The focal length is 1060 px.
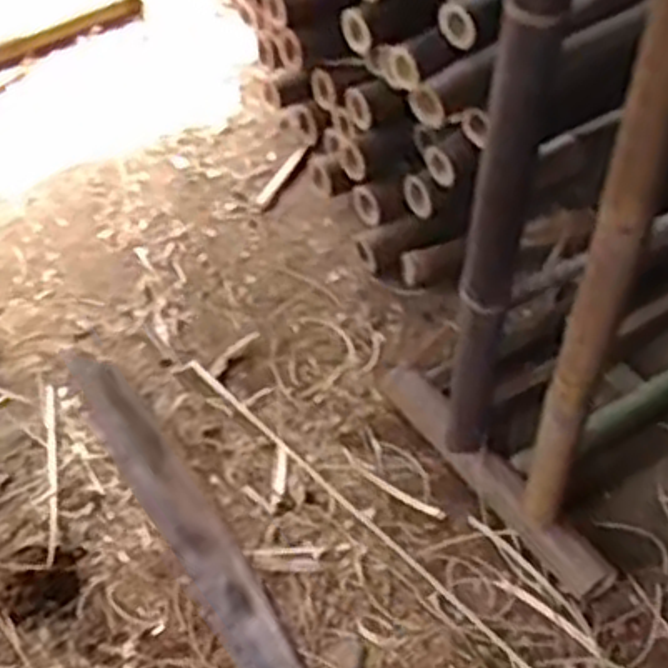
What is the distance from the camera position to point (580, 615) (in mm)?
1558

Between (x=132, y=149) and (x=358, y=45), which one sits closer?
(x=358, y=45)

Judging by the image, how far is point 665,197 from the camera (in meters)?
2.30

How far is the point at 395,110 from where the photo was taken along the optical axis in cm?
189.2

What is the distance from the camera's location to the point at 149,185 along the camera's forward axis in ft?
6.96

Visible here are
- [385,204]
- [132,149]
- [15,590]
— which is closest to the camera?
[15,590]

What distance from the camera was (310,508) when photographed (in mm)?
1667

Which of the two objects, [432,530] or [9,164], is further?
[9,164]

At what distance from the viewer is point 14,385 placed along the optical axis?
179.4 centimetres

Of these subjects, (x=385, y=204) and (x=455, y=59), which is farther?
(x=385, y=204)

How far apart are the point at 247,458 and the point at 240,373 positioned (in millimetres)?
171

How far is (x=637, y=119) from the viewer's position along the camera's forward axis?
1052 millimetres

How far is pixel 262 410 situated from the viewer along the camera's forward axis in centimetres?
178.2

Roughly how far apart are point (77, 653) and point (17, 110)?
1200 mm

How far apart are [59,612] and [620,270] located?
0.94 metres

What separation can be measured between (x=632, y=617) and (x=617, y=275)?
2.091ft

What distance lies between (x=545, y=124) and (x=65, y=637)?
3.160 feet

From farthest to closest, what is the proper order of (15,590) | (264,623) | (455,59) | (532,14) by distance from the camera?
(455,59) > (15,590) > (532,14) > (264,623)

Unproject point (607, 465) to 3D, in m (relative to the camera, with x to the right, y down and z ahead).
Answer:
(0.451, 0.217, 1.731)

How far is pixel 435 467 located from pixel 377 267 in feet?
1.40

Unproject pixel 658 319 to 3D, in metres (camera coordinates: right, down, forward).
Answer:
(0.589, -0.025, 1.933)

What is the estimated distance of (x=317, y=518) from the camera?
165.7cm

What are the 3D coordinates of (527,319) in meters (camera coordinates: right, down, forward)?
(0.341, -0.024, 1.882)
